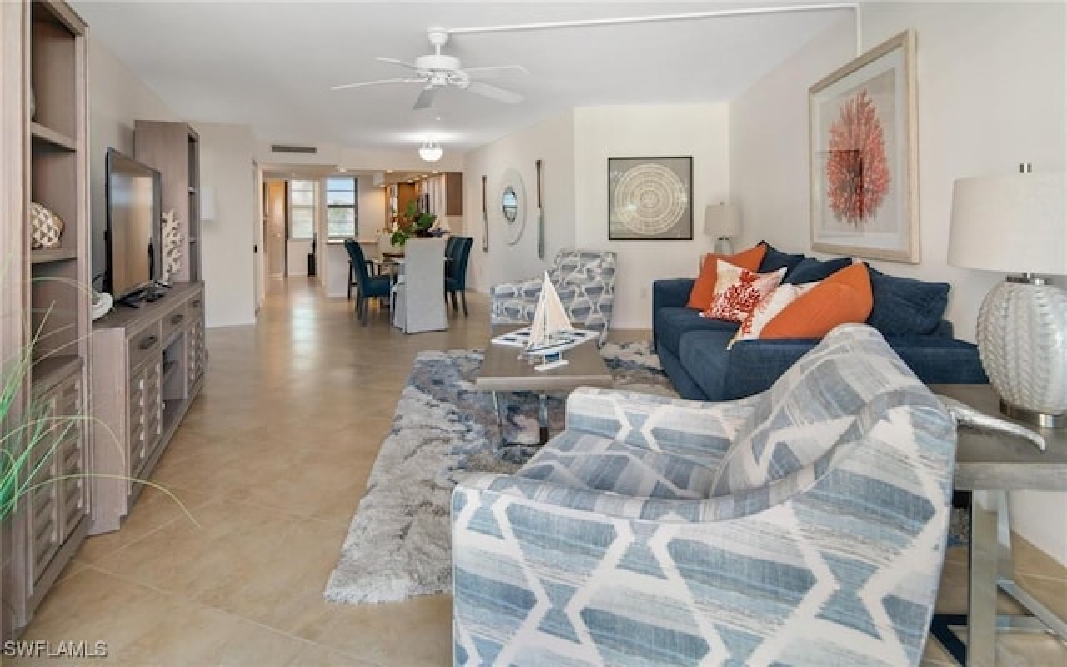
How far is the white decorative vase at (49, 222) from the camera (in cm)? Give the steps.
Edge pixels: (35, 201), (35, 249)
Real span: about 15.7 cm
Span in the image = 249 - 201 = 48 px
Focal length: about 690 px
Distance from the camera = focal length * real span / span in the image = 690 * 15.7 / 48 = 225.7 cm
